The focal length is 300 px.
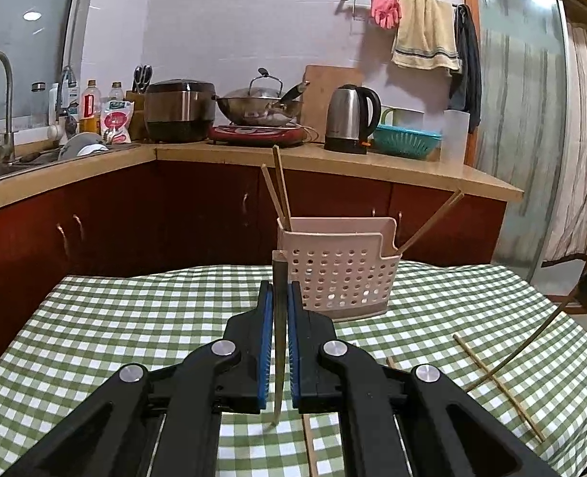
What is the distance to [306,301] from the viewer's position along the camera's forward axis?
0.41 meters

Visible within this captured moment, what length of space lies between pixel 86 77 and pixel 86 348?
4.203 ft

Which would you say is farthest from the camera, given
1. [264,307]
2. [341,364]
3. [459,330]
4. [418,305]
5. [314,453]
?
[418,305]

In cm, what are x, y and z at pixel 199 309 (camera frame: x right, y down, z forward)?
(-14.4, 11.1, 43.1)

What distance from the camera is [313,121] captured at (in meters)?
1.18

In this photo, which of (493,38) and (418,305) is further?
(493,38)

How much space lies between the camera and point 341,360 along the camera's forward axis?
0.253 feet

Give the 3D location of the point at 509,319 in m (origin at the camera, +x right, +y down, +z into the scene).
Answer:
(0.403, 0.158, 0.428)

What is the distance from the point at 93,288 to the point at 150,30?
4.979 feet

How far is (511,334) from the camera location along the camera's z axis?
38.6cm

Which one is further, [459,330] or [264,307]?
[459,330]

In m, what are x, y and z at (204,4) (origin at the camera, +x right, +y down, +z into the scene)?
(-0.442, -1.185, 1.102)

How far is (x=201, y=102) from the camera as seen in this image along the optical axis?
3.135 ft

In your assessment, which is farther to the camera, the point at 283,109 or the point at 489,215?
the point at 283,109

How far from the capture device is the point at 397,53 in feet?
3.29

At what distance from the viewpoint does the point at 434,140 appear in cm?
93.0

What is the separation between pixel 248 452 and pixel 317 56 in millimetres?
1363

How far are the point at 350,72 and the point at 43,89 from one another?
134.4 cm

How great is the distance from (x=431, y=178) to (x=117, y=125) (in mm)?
1097

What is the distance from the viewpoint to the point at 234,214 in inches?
33.98

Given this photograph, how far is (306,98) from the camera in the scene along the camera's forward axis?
1.17 m

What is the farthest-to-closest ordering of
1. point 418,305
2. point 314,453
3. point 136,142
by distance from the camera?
1. point 136,142
2. point 418,305
3. point 314,453

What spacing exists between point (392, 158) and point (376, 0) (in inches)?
27.79
